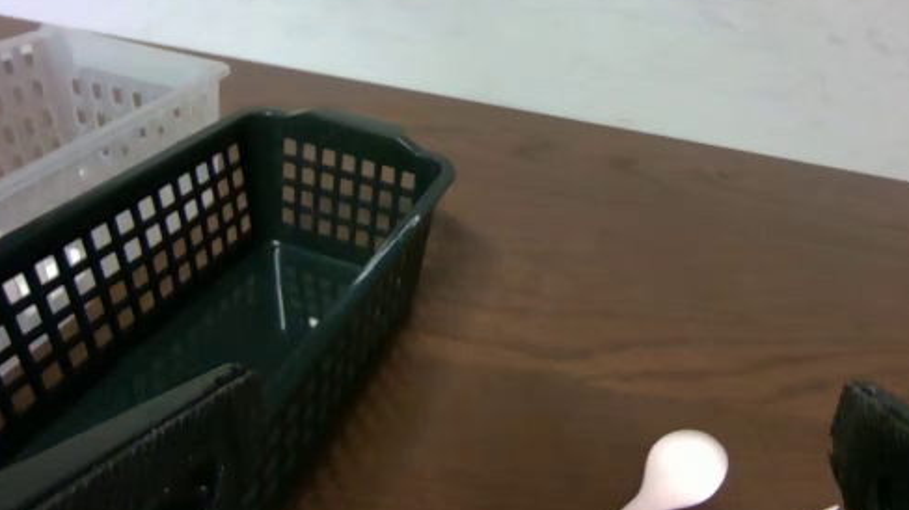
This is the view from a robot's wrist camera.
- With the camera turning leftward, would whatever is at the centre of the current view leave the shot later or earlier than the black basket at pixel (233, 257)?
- earlier
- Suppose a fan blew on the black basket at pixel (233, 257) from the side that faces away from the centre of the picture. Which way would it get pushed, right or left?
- right
